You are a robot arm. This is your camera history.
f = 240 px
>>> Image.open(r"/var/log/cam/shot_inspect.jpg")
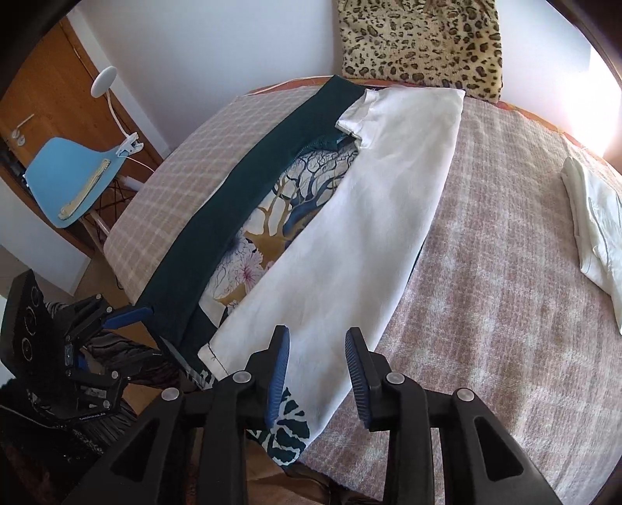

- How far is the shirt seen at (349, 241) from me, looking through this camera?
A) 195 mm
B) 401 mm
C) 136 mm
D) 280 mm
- A) 195 mm
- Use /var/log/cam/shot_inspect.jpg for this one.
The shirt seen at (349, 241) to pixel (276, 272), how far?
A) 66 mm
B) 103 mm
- A) 66 mm
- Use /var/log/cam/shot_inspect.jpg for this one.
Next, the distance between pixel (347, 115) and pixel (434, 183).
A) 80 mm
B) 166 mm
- B) 166 mm
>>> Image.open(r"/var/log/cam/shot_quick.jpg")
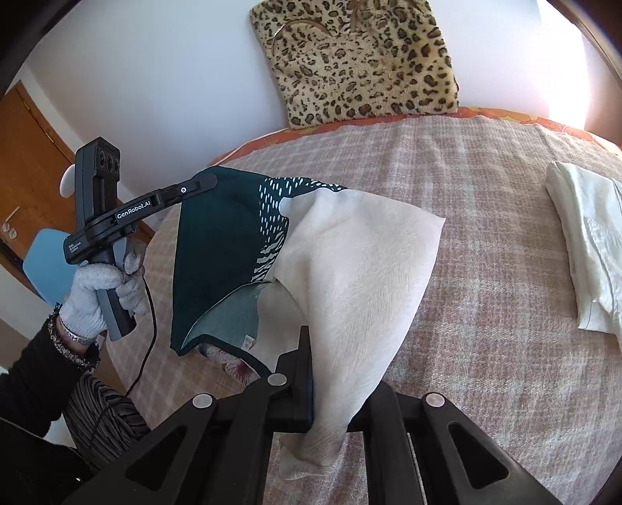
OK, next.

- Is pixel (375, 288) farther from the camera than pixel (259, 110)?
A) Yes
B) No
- B) No
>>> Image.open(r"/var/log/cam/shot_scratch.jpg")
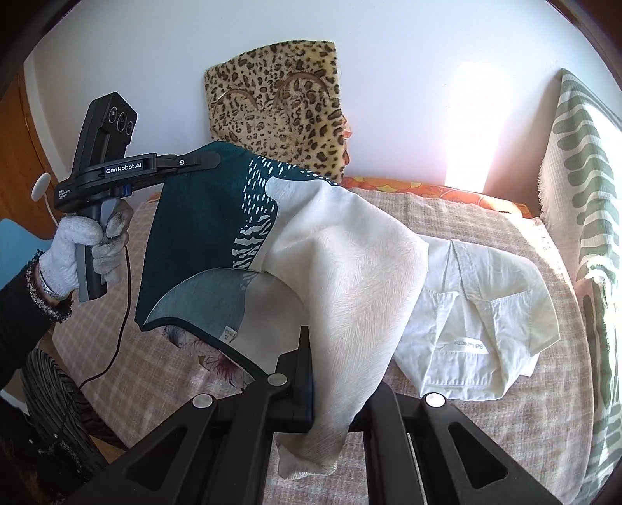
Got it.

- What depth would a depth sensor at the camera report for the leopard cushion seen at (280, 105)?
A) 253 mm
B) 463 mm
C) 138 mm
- B) 463 mm
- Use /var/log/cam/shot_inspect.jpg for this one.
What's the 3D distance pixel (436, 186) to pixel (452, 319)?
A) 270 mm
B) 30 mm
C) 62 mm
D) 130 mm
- D) 130 mm
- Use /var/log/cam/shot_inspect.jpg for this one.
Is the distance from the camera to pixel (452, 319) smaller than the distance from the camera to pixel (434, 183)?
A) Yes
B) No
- A) Yes
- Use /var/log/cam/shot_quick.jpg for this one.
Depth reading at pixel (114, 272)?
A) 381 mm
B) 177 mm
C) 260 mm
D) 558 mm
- B) 177 mm
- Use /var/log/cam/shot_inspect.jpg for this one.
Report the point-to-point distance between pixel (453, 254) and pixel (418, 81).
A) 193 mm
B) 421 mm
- B) 421 mm
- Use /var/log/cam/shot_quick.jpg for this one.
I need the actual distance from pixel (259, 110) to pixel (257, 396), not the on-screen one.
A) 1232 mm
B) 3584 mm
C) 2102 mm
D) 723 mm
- D) 723 mm
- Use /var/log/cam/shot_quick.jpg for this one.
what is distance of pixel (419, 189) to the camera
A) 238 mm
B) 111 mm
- A) 238 mm
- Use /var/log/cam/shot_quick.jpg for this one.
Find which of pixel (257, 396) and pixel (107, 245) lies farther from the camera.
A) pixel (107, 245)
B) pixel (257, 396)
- A) pixel (107, 245)
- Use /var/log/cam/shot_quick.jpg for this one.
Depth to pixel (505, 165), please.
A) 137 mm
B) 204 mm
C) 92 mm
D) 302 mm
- B) 204 mm
